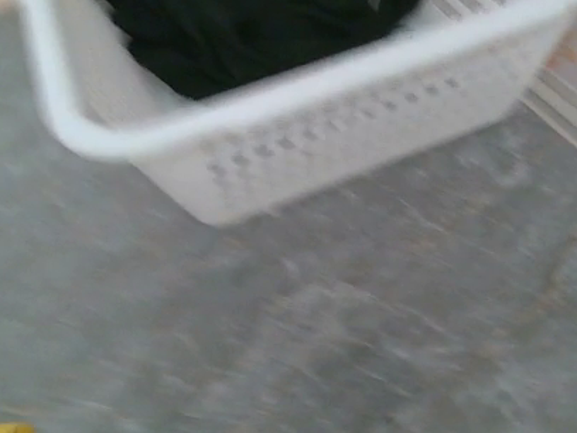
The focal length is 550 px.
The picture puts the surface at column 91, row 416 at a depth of 24.7 centimetres.
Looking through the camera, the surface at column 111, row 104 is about 25.8 centimetres away.
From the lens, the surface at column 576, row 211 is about 27.6 centimetres away.
